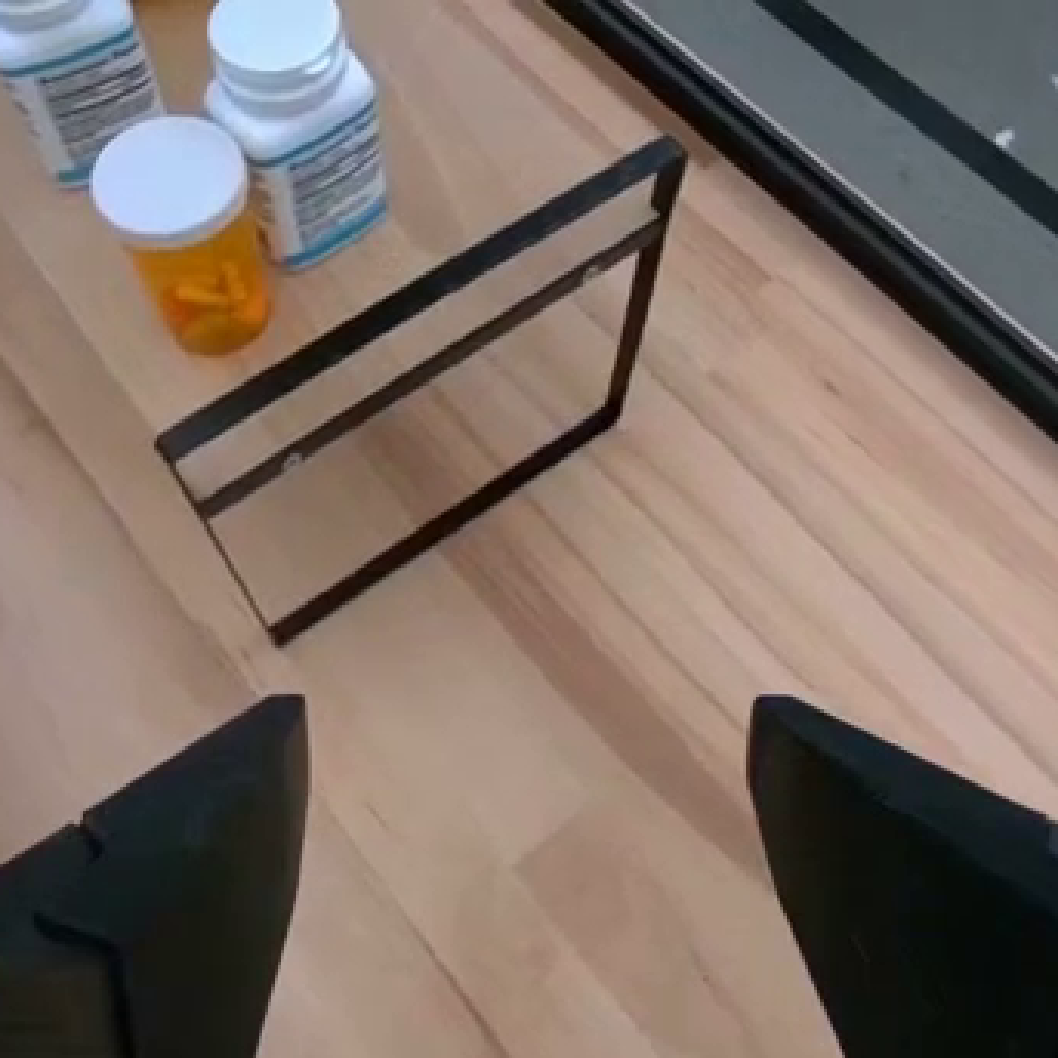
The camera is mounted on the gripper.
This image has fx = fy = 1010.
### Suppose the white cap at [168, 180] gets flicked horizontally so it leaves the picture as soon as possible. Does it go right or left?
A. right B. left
B

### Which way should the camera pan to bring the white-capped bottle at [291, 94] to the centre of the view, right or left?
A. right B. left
B

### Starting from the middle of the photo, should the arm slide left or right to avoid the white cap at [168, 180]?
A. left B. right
B

